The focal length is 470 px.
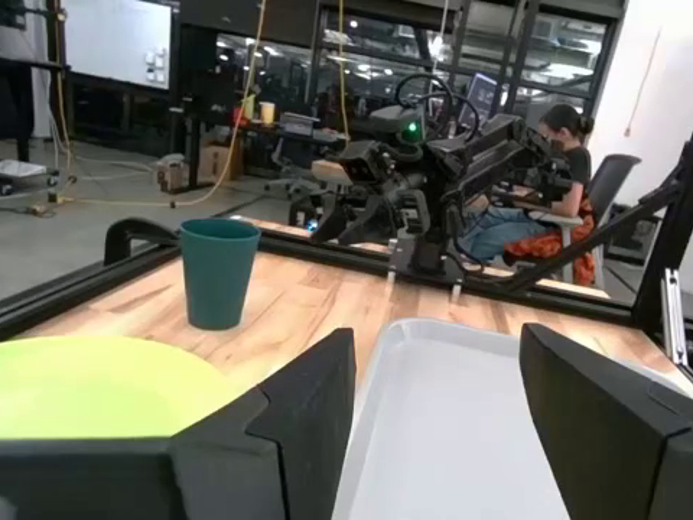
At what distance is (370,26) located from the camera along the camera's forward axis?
4.186m

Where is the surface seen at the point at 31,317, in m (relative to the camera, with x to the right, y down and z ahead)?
(-0.299, 0.055, 0.473)

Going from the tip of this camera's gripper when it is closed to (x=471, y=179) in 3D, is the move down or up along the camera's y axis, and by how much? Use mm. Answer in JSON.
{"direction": "up", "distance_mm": 148}

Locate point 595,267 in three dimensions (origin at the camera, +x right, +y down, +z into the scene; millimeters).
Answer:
(1425, 45, 2538)

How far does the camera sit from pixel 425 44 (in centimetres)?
417.5

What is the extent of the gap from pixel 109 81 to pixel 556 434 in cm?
436.1

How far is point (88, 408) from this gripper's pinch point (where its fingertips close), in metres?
0.354

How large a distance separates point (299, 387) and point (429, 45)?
4611mm

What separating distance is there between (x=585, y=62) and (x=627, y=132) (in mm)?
771

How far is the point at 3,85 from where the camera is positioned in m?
3.375

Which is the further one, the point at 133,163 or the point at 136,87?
the point at 133,163

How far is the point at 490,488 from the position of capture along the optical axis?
0.339 m

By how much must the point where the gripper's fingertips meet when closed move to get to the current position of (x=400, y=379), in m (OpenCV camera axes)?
(0.035, 0.101, 0.366)

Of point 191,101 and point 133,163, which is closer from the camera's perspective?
point 191,101

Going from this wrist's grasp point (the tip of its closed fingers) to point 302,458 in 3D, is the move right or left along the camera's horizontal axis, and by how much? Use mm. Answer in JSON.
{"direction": "left", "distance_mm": 27}

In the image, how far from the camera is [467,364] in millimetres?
522

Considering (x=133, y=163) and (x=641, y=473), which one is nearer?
(x=641, y=473)

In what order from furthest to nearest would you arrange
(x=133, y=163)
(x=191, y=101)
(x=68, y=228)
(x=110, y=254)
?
(x=133, y=163) > (x=191, y=101) > (x=68, y=228) > (x=110, y=254)

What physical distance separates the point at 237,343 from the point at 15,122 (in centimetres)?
384.6

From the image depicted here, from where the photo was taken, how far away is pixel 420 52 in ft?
13.794

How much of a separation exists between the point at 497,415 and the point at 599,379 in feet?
1.310

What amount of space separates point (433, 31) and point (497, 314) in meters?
4.097

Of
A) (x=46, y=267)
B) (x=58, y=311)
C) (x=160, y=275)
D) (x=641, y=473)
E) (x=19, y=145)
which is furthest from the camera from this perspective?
(x=19, y=145)

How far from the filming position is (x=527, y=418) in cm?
43.5

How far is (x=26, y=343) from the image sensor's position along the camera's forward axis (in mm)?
419

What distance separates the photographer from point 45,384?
0.393m

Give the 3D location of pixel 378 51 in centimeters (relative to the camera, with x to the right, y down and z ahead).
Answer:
(30.3, -188.9, 423.2)
